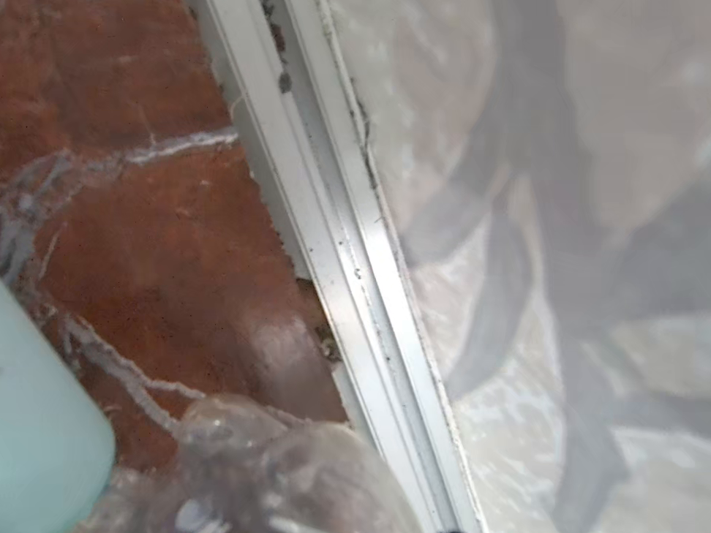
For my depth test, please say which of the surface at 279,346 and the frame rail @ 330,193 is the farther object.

the frame rail @ 330,193

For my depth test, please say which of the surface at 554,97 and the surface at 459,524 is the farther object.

the surface at 459,524

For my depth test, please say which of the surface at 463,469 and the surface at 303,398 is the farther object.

the surface at 463,469

